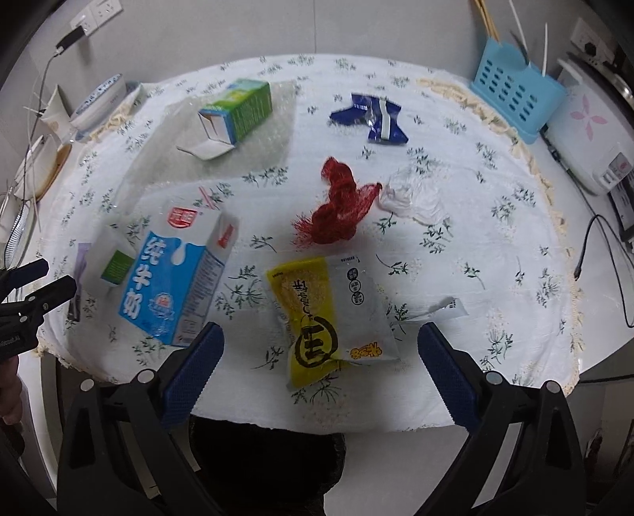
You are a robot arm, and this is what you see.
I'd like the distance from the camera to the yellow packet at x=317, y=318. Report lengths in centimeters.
17.8 cm
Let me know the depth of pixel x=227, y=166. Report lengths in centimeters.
24.0 cm
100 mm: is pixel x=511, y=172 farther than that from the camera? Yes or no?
yes
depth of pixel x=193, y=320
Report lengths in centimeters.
16.5 cm
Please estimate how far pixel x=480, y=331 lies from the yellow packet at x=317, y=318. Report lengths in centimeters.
14.4 cm
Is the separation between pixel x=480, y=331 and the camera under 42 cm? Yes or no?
yes
